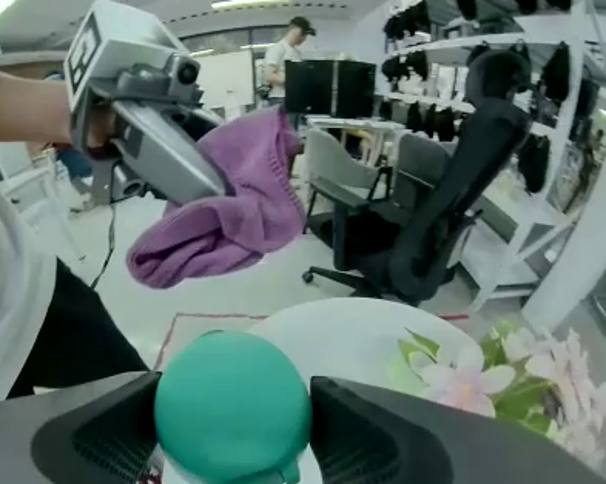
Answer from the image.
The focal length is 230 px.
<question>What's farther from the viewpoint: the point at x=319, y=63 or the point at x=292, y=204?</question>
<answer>point at x=319, y=63</answer>
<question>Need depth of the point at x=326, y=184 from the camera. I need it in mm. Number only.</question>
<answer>857</answer>
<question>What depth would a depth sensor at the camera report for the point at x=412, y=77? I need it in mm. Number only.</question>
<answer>1910</answer>
